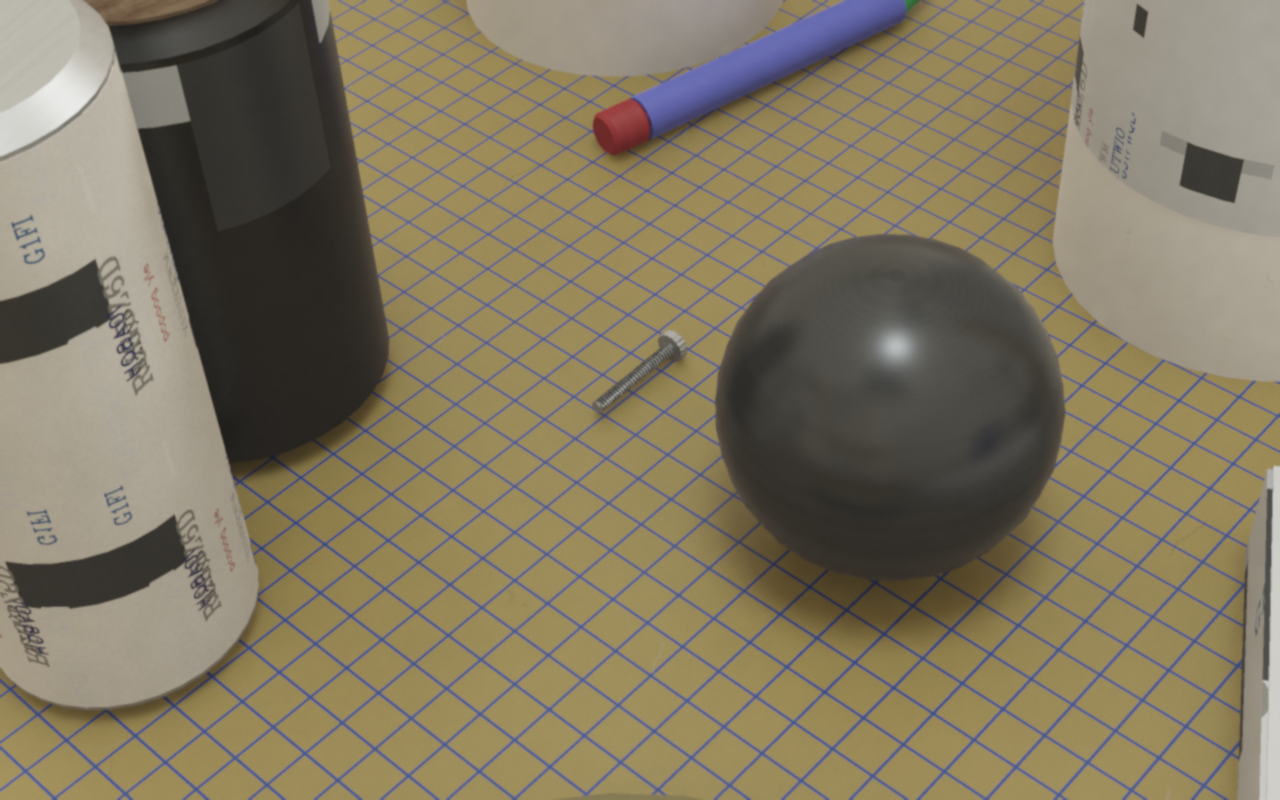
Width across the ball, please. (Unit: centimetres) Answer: about 6.5 cm
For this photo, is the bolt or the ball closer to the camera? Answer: the ball
